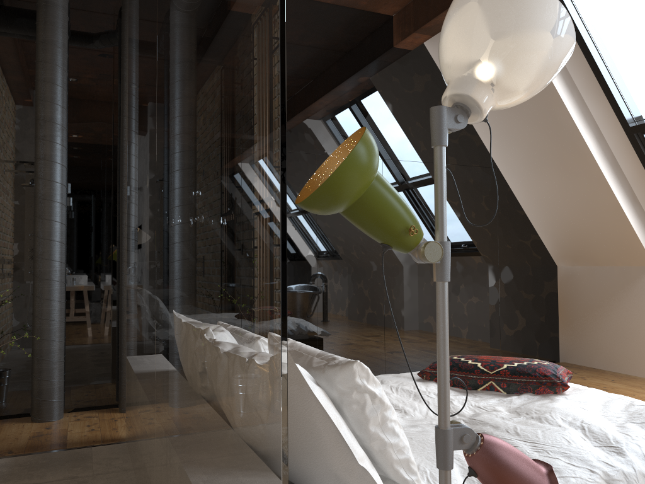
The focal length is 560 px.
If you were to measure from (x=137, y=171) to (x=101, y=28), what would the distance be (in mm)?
2049

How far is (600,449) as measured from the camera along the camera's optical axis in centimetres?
197

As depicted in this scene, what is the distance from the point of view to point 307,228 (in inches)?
189

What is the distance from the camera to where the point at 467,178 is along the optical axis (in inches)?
217

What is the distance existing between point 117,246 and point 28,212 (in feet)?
2.10

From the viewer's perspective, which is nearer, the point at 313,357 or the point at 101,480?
the point at 313,357

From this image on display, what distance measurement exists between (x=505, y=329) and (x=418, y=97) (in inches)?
96.7

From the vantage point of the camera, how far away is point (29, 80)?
400 centimetres

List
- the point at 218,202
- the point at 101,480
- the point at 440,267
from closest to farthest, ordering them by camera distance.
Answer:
1. the point at 440,267
2. the point at 218,202
3. the point at 101,480

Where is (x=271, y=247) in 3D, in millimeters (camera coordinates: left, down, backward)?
(75, 8, -822)

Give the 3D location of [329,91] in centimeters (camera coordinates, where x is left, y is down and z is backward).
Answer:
(-6, -134, -494)

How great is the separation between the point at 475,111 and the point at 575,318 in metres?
5.28

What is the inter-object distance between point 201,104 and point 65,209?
3.01 meters

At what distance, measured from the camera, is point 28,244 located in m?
3.96

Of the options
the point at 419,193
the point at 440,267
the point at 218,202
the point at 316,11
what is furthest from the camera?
the point at 419,193

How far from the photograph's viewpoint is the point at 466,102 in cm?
105

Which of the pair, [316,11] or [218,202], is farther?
[316,11]

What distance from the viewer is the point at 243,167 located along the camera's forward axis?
97cm

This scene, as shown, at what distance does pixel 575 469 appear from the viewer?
5.86 ft

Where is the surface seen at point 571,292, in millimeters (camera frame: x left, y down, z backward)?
(-2567, 522, -5756)

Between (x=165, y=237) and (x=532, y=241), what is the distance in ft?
15.7

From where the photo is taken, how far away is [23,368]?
391 centimetres

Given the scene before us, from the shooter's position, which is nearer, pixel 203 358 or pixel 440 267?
pixel 440 267
